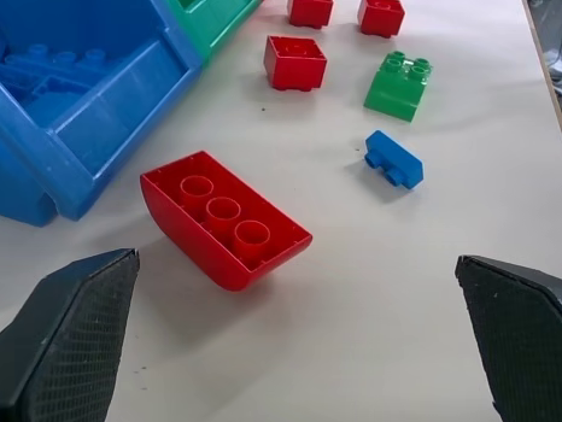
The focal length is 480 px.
<question>If you measured straight from the surface at [298, 414] to the surface at [229, 244] with a ruler, what would you get? No need to be exact.</question>
<answer>6 cm.</answer>
<question>Is the surface at [82, 53] set back farther from the camera than the surface at [195, 349]? (Y/N)</question>
<answer>Y.</answer>
<question>Need the farther of the surface at [333, 216] and the surface at [101, 140] from the camera.</question>
<answer>The surface at [333, 216].</answer>
